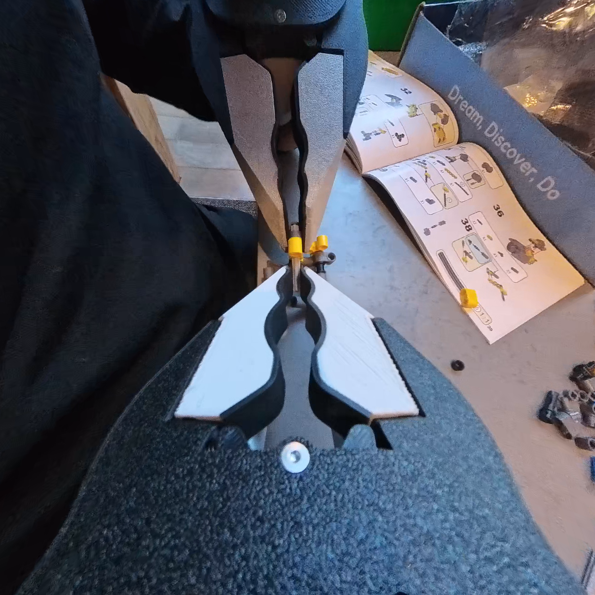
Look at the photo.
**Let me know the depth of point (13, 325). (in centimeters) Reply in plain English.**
The z-distance from the camera to point (13, 325) is 7.8cm.

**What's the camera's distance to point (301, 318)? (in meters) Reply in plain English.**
Looking through the camera, point (301, 318) is about 0.180m away.

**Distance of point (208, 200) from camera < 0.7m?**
No.

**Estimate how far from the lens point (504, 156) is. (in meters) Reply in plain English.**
Relative to the camera, point (504, 156) sits at a depth of 0.241m.

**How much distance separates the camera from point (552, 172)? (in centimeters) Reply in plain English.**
In this image, the depth of point (552, 172) is roughly 21.5cm.

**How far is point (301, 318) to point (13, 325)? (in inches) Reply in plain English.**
The distance from point (301, 318) to point (13, 325) is 5.4in.

